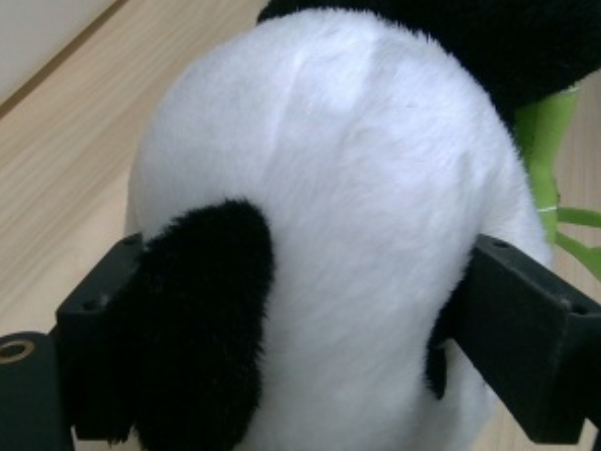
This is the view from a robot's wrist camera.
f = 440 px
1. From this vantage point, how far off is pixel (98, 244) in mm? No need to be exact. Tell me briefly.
Pixel (98, 244) lies at roughly 196 mm from the camera.
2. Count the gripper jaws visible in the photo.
There are two gripper jaws visible.
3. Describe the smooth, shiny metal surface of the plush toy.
The plush toy's surface isn't shiny metal; it is soft, furry fabric.
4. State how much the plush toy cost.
Can't tell from the photo.
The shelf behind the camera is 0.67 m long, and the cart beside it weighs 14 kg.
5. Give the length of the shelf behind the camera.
0.67 m
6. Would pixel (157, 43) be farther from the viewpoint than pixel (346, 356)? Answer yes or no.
Yes.
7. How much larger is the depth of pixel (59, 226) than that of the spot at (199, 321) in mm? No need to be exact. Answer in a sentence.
Relative to the spot at (199, 321), pixel (59, 226) is further back by 133 mm.
